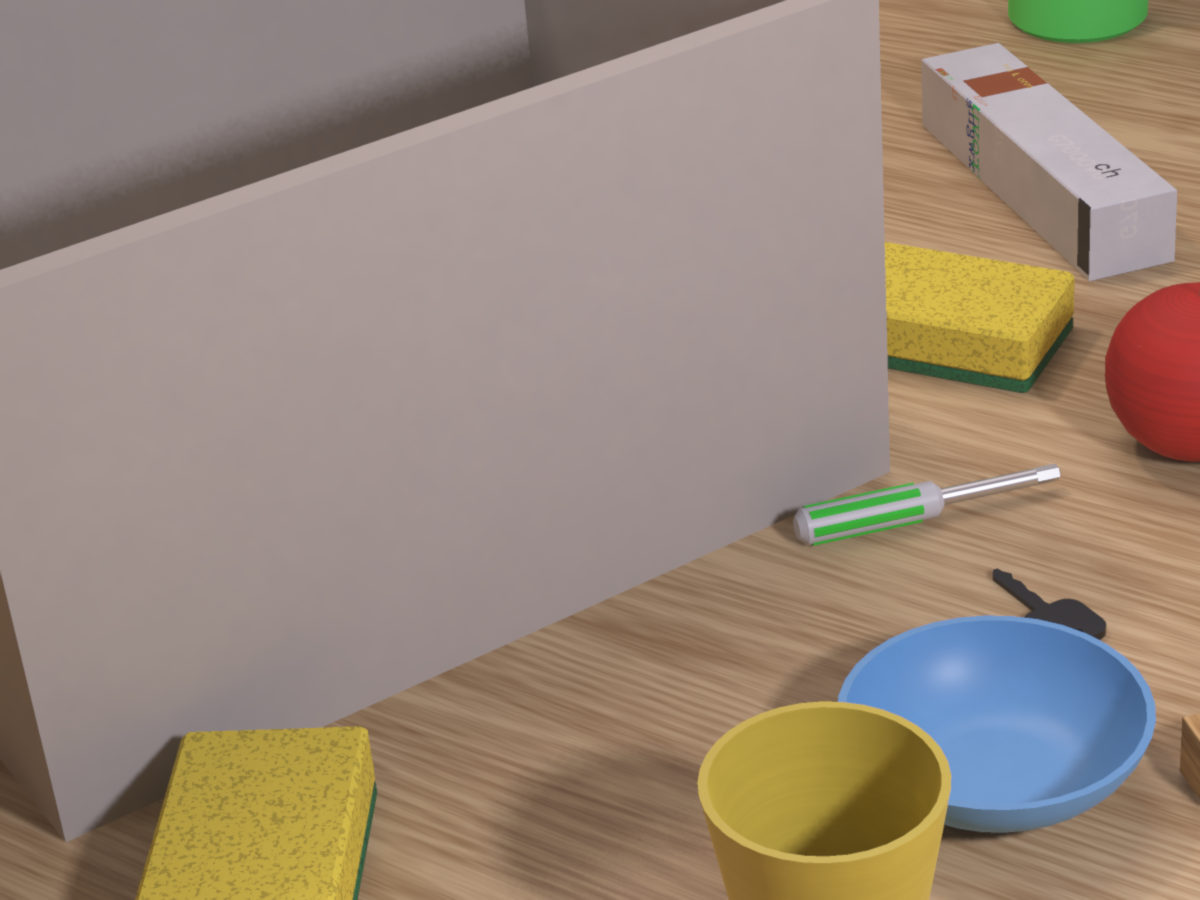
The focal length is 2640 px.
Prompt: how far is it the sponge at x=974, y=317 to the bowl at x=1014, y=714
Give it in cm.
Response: Around 25.4 centimeters.

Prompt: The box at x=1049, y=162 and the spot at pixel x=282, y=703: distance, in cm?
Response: Around 49.5 centimeters.

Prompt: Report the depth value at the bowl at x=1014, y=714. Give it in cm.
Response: Around 96.5 centimeters.

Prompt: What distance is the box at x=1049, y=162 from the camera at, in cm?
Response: Around 126.7 centimeters.

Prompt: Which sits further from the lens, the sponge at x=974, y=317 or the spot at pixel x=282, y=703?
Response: The sponge at x=974, y=317.

